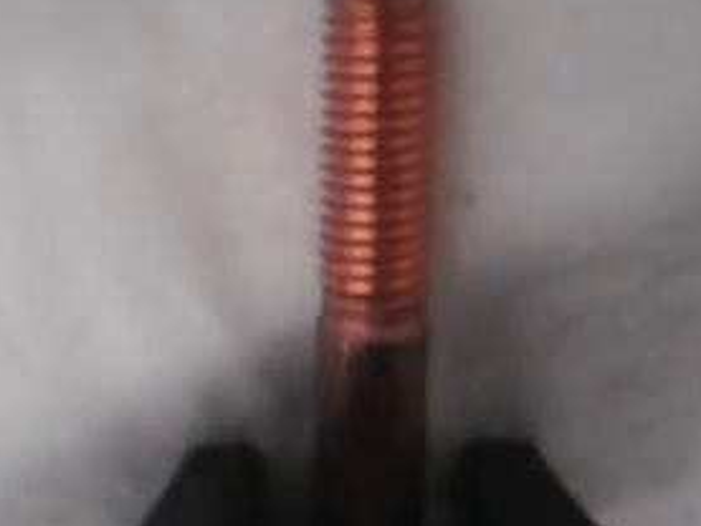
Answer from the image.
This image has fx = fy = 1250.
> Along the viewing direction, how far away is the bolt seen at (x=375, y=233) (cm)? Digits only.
10.2
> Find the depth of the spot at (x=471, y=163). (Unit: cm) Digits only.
10.8
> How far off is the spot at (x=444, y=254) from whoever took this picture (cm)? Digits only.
11.1
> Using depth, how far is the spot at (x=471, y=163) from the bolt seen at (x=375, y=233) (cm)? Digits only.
1.2
